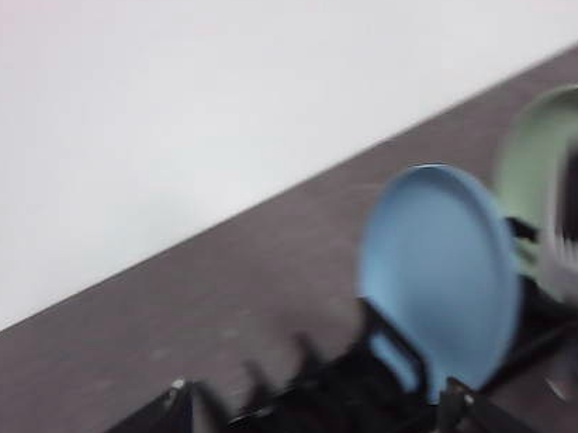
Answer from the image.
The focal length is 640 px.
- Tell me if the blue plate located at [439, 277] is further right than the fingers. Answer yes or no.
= yes
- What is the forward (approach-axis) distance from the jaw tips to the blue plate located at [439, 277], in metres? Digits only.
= 0.399
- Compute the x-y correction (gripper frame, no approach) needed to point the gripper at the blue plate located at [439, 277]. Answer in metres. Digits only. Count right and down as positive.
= (0.105, 0.125)
